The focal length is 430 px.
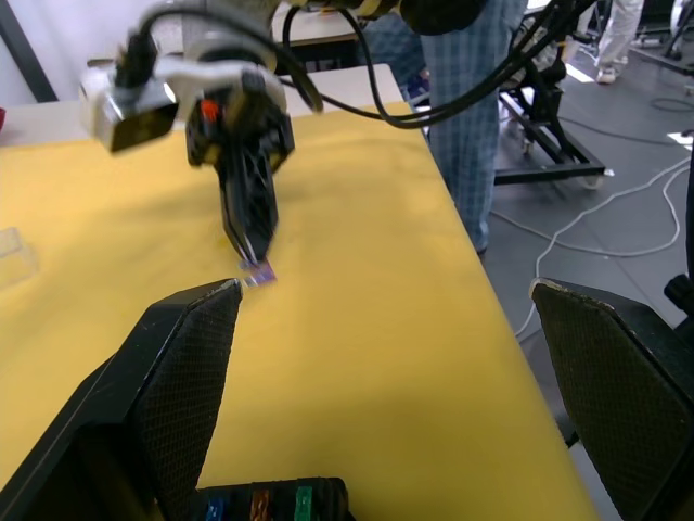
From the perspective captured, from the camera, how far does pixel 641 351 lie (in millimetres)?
66

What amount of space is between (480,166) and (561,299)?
3.580 feet

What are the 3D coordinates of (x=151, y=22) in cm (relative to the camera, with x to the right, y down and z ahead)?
(-9.0, -10.9, 19.2)

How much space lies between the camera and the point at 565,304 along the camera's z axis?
0.09m

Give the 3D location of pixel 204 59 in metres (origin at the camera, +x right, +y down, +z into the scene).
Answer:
(-0.083, -0.117, 0.246)

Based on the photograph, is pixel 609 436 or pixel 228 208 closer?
pixel 609 436

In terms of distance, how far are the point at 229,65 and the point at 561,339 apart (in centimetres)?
23.2

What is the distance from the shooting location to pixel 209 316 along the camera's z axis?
8.2 cm

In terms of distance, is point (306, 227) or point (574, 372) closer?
point (574, 372)

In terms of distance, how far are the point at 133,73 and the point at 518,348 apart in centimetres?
23.4

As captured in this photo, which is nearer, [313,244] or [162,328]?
[162,328]

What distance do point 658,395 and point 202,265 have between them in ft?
0.89

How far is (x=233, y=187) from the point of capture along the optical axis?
0.900 feet

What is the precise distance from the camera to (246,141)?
10.89 inches

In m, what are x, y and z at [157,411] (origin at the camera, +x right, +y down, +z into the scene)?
(-0.027, 0.021, 0.061)

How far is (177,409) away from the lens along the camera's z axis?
0.07 meters

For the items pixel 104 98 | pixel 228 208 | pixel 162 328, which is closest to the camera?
pixel 162 328

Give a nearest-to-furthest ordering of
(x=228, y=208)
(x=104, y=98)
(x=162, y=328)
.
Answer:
1. (x=162, y=328)
2. (x=104, y=98)
3. (x=228, y=208)

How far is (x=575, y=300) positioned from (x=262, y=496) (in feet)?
0.38

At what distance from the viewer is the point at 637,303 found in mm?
75

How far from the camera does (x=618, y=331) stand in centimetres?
7.1

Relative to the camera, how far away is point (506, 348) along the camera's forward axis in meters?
0.21

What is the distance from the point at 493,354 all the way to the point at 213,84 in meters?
0.21
